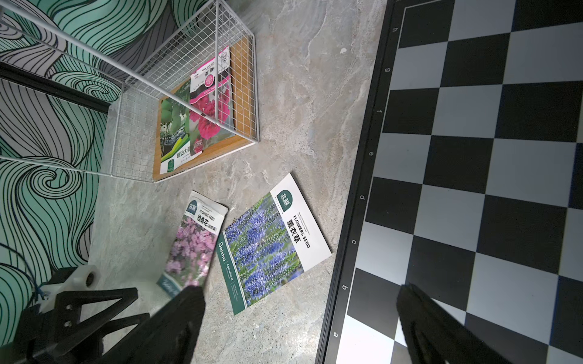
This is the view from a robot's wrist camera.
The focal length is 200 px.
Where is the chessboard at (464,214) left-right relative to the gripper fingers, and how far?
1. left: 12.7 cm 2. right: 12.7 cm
2.
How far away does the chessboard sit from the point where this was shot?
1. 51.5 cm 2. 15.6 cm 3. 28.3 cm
2.
